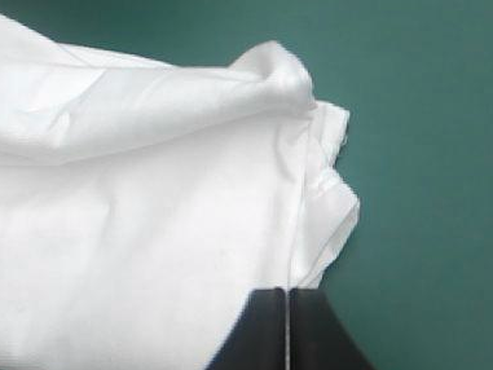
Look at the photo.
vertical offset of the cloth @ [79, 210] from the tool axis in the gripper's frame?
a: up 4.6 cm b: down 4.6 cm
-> b
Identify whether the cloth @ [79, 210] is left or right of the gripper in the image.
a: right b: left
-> b
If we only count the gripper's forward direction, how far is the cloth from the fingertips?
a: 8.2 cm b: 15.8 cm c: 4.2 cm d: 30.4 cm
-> b
